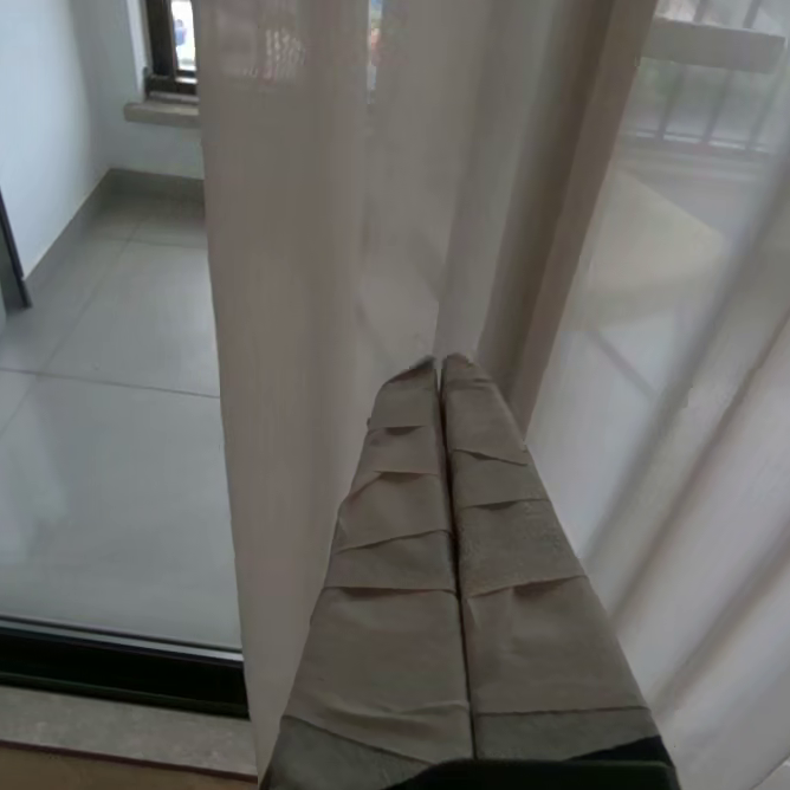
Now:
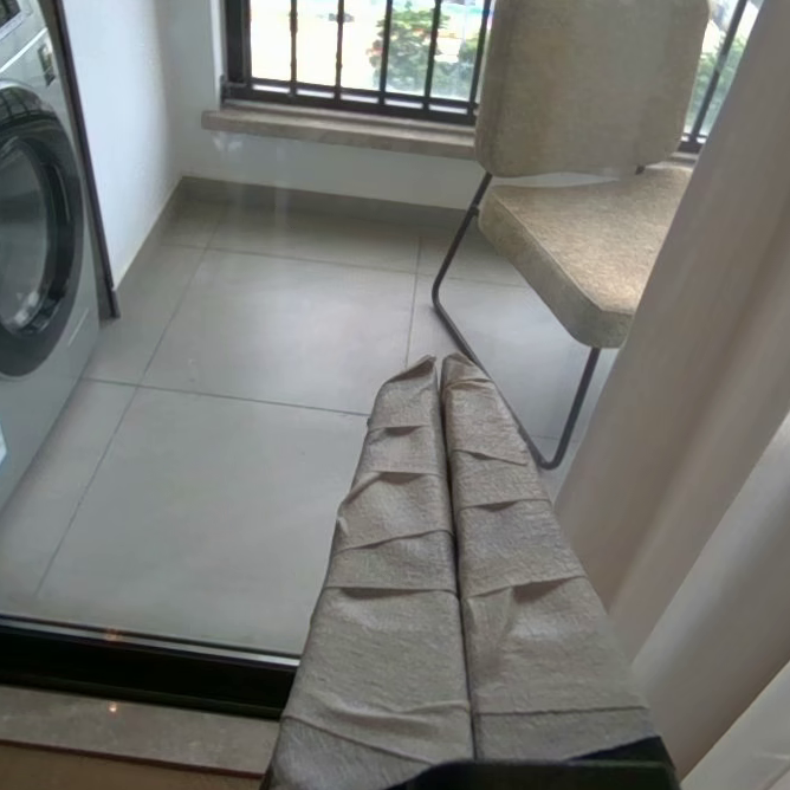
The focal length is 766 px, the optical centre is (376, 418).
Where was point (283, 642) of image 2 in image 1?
[155, 633]
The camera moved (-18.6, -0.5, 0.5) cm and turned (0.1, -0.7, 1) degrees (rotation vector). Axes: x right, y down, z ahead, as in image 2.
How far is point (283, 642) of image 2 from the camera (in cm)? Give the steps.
In image 1: (155, 633)
Lens distortion: small
Corrected for the turn = (155, 633) rotated by (-0.1, 0.7, -1) degrees = (169, 637)
Disparity in x = 169 − 283 = -114 px
Pixels from centre = 169 − 376 = -207 px
Depth = (focal length × move right − pixels from centre × move ahead) / disparity = (766 × (-18.6) − (-207) × 0.5) / (-114) = (-14247.6 − (-103.5)) / (-114) = -14144.1 / (-114) = 124.1 cm
